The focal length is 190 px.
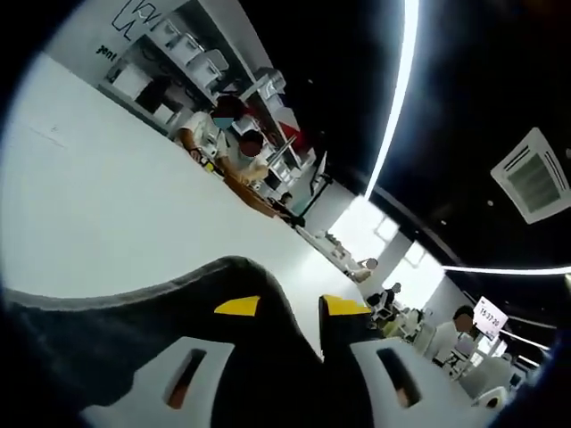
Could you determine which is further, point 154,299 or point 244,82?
point 244,82

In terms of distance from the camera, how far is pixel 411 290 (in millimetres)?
4444

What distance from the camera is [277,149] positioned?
3.621m

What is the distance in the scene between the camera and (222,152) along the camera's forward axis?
1512 mm

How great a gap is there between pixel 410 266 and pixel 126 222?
6.117 m

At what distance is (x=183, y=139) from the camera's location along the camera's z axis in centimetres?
105.8

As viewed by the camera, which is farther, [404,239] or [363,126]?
[404,239]

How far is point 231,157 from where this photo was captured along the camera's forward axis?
5.150 feet

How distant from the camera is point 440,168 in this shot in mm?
2212

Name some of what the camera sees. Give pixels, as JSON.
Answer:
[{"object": "towel", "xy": [116, 321]}]

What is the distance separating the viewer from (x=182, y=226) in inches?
9.44

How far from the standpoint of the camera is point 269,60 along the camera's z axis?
7.841ft

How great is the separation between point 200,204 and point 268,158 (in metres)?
3.173

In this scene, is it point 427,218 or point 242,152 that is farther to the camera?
point 427,218

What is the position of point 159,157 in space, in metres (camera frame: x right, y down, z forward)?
(-0.345, -0.151, 0.402)

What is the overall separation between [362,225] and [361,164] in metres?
1.830

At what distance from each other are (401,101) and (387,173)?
2387 millimetres

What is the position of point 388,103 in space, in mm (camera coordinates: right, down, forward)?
(1361, -1498, 1989)
